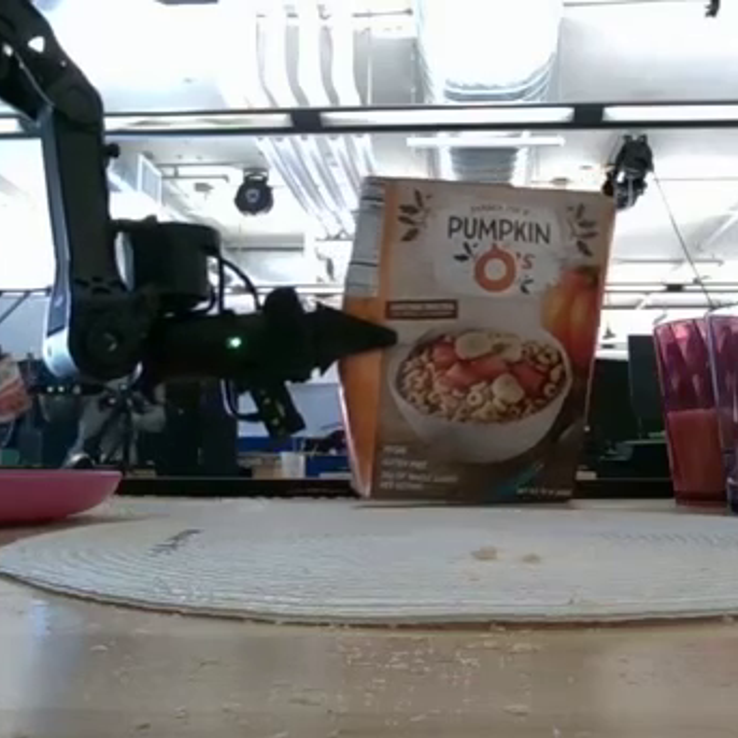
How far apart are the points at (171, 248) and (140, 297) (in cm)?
5.6
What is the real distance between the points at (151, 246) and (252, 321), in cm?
10.0
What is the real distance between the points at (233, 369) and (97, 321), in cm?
10.7
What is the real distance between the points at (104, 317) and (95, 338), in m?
0.02
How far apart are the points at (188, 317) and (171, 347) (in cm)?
3.1
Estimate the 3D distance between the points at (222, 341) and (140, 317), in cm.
6.5
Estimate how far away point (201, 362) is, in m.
0.57
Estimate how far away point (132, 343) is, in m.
0.53
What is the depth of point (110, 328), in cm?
52.0
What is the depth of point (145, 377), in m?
0.57
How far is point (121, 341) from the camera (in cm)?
52.5
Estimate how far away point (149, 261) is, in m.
0.57
